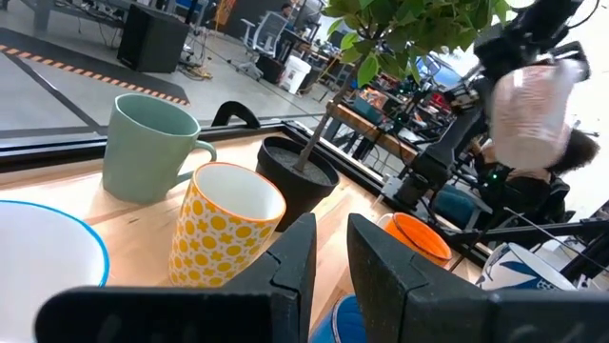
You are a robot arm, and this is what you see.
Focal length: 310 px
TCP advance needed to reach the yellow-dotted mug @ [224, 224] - 11 cm
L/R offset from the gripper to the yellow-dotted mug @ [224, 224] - left 7 cm
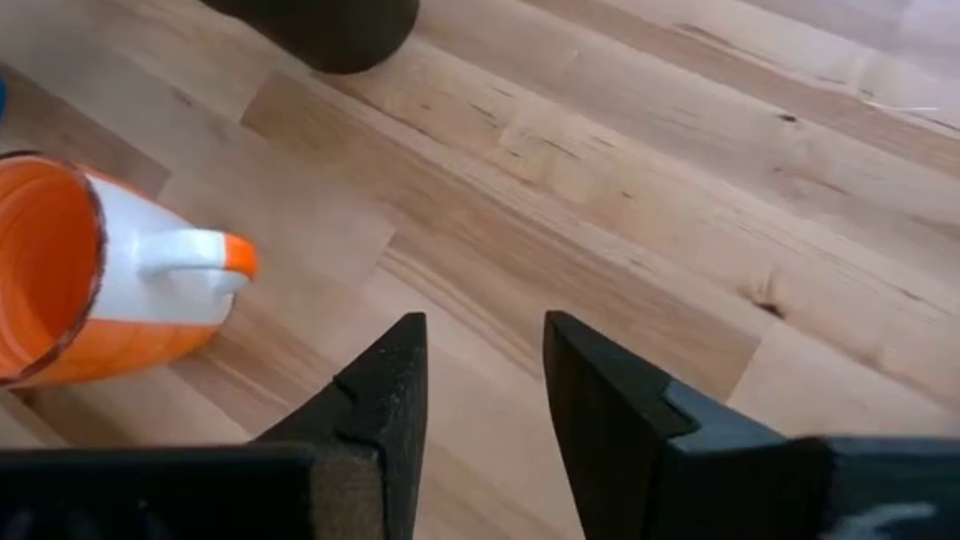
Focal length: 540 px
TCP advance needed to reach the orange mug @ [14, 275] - 11 cm
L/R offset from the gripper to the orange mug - left 19 cm
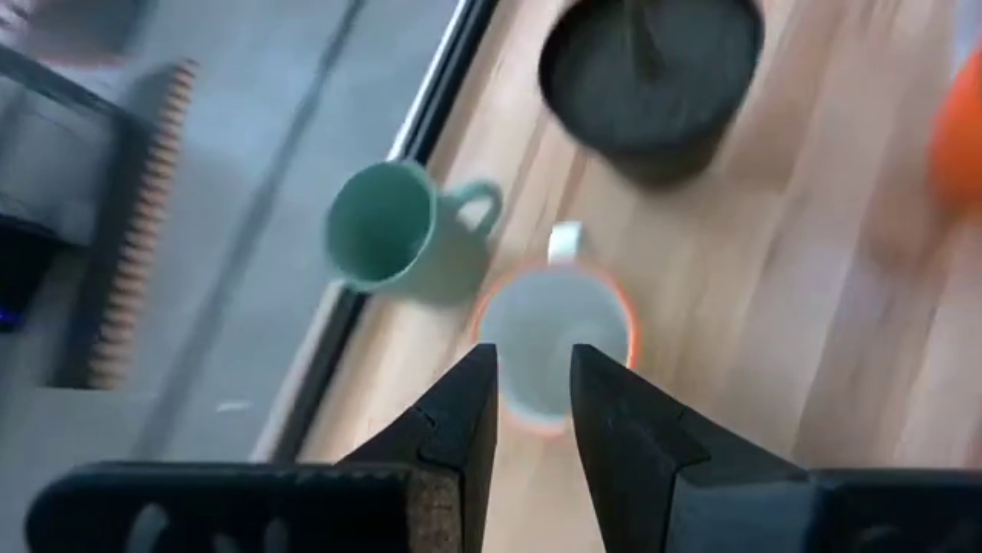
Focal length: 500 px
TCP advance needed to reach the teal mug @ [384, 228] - 26 cm
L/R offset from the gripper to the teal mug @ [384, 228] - left 9 cm
